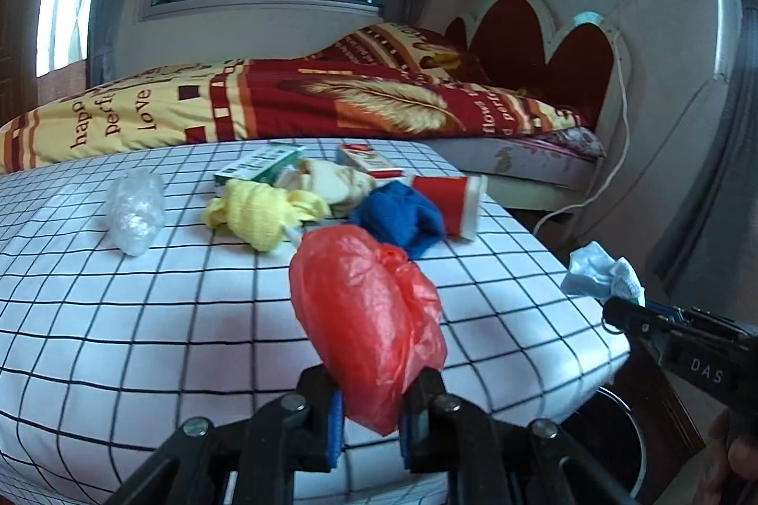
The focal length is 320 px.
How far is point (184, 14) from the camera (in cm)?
128.4
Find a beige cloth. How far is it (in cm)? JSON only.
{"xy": [337, 179], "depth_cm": 30.7}
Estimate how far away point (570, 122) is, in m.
0.748
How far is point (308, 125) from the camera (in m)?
0.563
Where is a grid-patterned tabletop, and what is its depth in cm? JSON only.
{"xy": [118, 348], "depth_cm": 16.4}
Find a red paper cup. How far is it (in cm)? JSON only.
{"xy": [452, 205], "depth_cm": 29.1}
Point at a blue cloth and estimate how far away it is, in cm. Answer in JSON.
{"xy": [405, 218], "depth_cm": 26.6}
